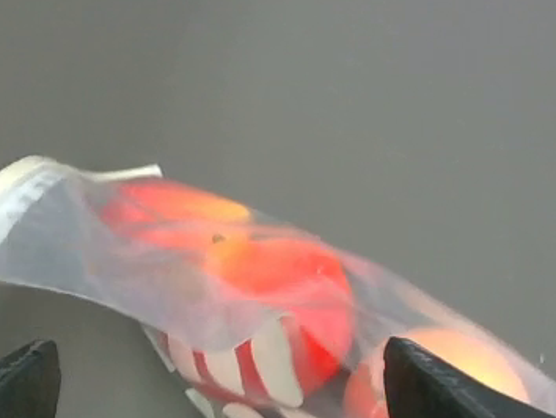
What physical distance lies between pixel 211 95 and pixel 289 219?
0.329 ft

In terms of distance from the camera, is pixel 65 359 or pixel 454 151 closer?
pixel 65 359

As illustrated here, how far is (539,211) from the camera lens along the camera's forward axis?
0.495 metres

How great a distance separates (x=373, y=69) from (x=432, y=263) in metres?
0.160

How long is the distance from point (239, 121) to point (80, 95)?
105mm

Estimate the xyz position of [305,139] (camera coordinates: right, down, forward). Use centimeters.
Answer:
(1.8, -4.7, 43.4)

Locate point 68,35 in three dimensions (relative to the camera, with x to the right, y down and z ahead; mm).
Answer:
(-135, -111, 396)

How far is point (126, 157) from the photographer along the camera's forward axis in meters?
0.371

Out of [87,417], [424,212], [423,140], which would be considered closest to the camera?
[87,417]

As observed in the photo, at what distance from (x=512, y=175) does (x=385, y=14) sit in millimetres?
164

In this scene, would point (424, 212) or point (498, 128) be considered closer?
point (424, 212)

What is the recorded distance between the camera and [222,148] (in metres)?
0.403

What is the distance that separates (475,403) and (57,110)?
1.058 feet

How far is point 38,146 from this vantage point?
0.351 meters

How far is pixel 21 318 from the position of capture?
0.303 meters

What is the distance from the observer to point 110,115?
381 mm

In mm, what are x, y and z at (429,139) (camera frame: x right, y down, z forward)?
(113, -51, 483)

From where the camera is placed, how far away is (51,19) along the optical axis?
1.298 ft

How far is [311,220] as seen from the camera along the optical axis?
0.404 meters

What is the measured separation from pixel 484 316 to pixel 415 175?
0.363 ft

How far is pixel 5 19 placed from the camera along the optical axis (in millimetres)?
382

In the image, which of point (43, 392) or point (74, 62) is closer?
point (43, 392)

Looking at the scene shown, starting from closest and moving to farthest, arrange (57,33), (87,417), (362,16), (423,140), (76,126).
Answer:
1. (87,417)
2. (76,126)
3. (57,33)
4. (423,140)
5. (362,16)
